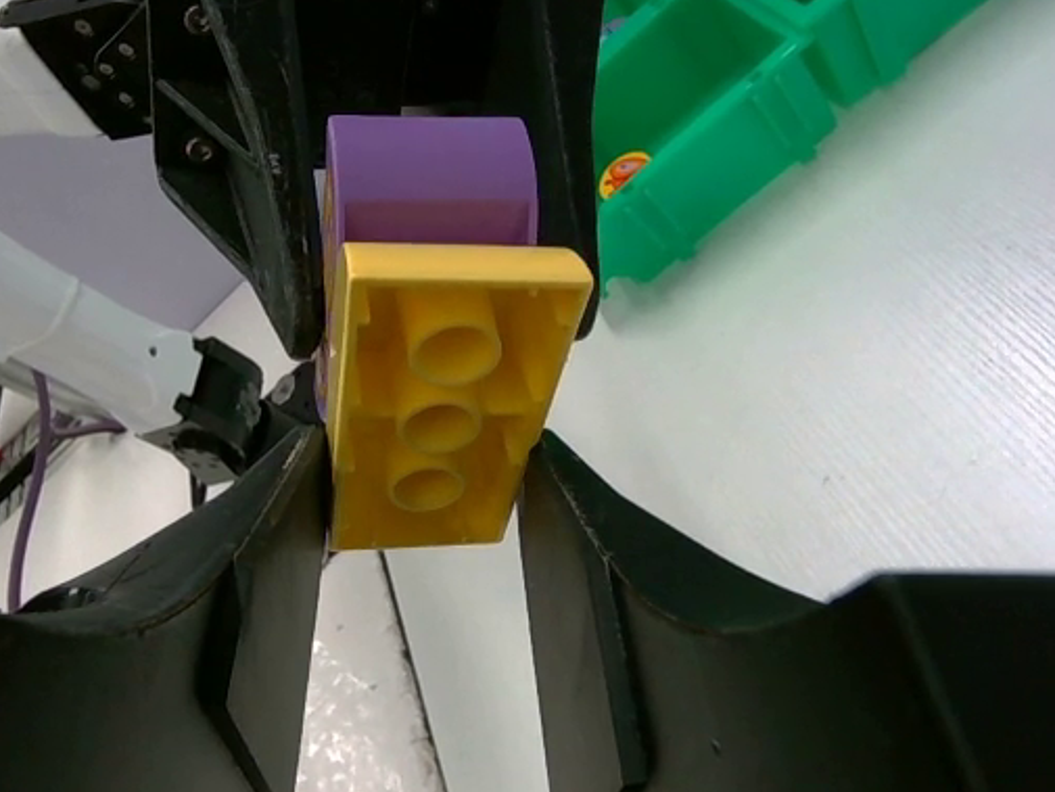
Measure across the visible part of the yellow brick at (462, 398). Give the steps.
Actual span ~ 3.4 cm
Edges: (329, 395), (550, 400)
Apparent span = sqrt((550 - 329)**2 + (400 - 395)**2) = 221 px
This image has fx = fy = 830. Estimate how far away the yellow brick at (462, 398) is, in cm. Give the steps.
Depth = focal length * actual span / apparent span = 830 * 3.4 / 221 = 12.8 cm
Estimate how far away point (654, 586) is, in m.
0.076
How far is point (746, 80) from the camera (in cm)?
43.7
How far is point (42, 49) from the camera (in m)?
0.283
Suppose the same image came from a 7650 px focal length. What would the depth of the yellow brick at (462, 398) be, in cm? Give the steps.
Depth = focal length * actual span / apparent span = 7650 * 3.4 / 221 = 117.7 cm
